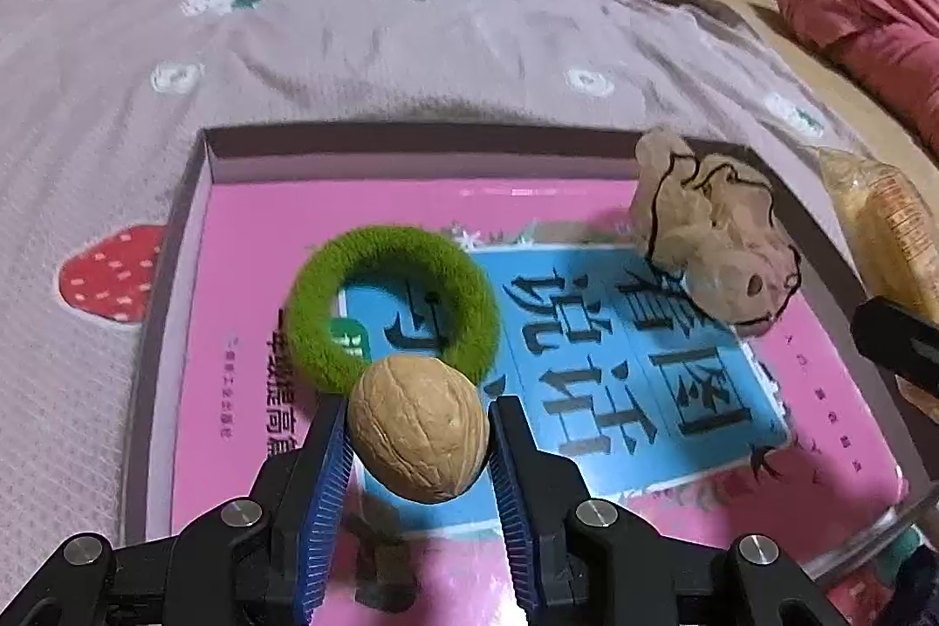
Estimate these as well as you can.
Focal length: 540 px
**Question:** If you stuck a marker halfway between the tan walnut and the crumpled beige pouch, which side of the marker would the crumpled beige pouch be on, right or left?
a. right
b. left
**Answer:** a. right

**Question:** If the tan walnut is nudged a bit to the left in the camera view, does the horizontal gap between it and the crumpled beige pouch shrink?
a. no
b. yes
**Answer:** a. no

